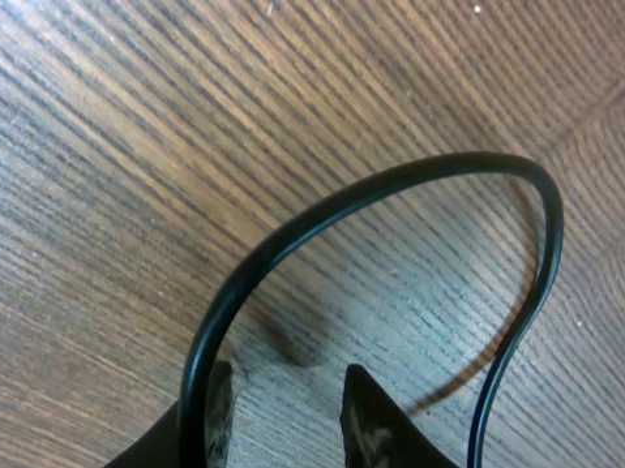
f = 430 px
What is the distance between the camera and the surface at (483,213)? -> 10.3 cm
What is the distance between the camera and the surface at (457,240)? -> 10.4 cm
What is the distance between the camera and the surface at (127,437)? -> 10.1 cm
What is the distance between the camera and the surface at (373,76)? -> 8.6 cm
